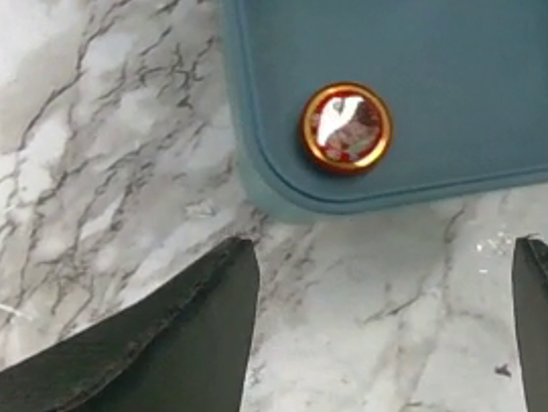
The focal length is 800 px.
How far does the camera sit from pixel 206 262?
135 mm

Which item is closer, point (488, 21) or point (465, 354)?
point (488, 21)

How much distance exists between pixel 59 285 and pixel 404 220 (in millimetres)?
136

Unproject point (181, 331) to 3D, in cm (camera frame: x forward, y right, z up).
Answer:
(10.6, -1.1, -1.6)

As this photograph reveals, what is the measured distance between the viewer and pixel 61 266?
12.57 inches

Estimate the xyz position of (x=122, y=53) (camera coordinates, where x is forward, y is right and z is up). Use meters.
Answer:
(0.327, -0.058, 0.061)

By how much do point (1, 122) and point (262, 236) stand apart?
107 mm

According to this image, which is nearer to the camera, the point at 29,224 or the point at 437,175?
the point at 437,175

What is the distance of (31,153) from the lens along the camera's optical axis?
0.32m

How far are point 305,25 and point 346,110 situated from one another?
3.0cm

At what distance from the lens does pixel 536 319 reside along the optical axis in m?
0.11

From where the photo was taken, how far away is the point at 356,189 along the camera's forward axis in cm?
22.5

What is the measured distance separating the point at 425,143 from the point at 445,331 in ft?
0.41

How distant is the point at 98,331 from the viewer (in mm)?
106

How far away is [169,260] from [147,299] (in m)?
0.20

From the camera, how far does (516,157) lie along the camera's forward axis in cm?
23.2

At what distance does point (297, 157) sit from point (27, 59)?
0.15 m

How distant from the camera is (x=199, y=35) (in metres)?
0.33

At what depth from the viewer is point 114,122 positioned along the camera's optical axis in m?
0.33

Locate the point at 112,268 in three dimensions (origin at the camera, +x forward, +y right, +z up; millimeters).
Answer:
(321, -60, -23)
